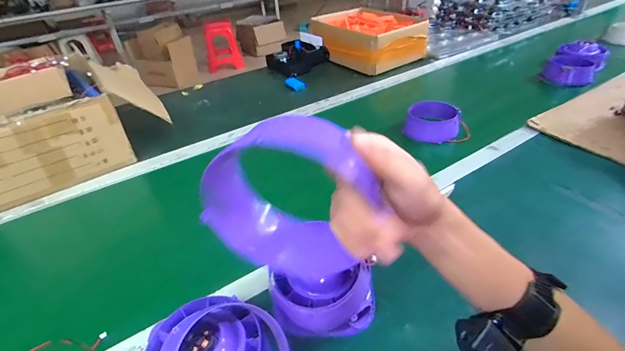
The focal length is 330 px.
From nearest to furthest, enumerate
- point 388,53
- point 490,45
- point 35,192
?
point 35,192 < point 388,53 < point 490,45

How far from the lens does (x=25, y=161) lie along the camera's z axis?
635 millimetres

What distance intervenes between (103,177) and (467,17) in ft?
4.76

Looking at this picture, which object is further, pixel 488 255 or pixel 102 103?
pixel 102 103

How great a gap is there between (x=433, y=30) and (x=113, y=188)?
4.206 ft

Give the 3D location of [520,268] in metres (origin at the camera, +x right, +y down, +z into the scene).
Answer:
(0.188, 0.084, 0.298)

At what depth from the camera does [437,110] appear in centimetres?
78.4

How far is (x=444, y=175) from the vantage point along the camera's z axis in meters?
0.64

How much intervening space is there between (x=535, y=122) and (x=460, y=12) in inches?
35.18

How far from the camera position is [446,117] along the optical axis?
2.554 feet

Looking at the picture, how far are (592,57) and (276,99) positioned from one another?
37.72 inches

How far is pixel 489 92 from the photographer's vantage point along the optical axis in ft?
4.57

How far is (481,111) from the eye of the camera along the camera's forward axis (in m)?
1.48

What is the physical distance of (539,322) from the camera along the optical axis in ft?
0.94

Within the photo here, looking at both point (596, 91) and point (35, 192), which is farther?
point (596, 91)

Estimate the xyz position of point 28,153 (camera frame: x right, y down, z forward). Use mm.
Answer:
(-542, -42, 631)

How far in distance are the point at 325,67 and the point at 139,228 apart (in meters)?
0.78

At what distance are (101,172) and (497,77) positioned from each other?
1.41m

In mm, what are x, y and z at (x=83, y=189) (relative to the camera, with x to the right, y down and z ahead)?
(-480, 30, 690)

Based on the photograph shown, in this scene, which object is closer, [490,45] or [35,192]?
[35,192]

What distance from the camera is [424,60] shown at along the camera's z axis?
3.780 ft

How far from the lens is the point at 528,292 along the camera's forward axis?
0.960 feet

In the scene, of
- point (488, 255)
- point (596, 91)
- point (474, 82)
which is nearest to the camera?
point (488, 255)
